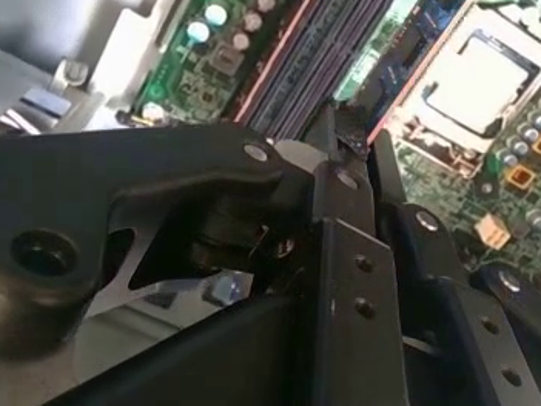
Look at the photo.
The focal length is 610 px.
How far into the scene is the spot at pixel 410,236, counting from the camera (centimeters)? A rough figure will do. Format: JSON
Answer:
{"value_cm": 12}
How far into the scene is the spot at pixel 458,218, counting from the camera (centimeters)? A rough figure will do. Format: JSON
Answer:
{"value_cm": 29}
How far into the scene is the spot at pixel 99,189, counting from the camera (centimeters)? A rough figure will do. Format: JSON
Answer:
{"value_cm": 8}
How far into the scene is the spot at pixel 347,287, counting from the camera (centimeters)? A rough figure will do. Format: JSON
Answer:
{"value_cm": 9}
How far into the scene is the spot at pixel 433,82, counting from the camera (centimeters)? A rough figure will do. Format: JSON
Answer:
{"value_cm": 25}
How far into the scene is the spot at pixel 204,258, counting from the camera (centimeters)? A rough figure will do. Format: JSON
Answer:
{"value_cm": 11}
